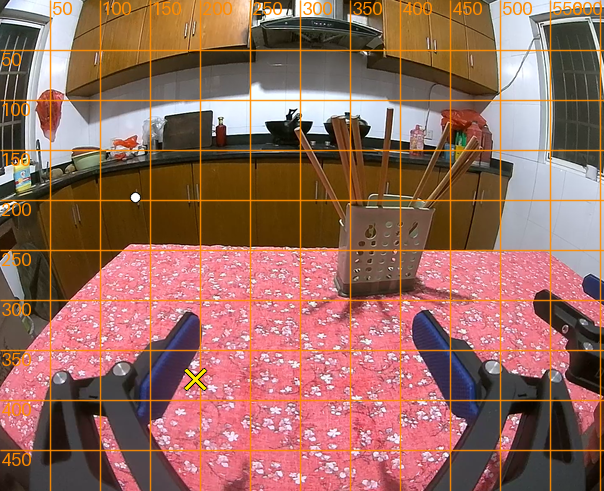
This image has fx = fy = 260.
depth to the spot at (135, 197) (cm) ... 138.3
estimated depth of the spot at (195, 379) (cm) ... 22.9
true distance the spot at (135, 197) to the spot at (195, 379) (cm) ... 156.7
